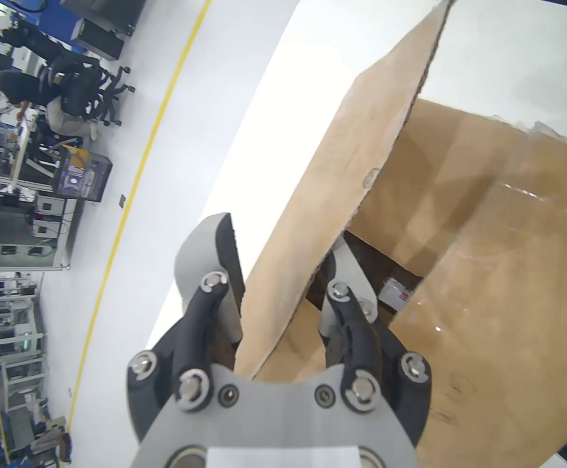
(1) which is deeper the surface at <130, 224> or the surface at <258, 451>
Use a full sentence.
Solution: Of the surface at <130, 224> and the surface at <258, 451>, the one farther from the camera is the surface at <130, 224>.
(2) Find the distance between the surface at <206, 65> and the camera. Use a full sentence.
Solution: The distance from the camera to the surface at <206, 65> is 1.65 m.
(3) does the surface at <229, 140> sit further than 0.74 m away from the lens
Answer yes or no.
Solution: Yes.
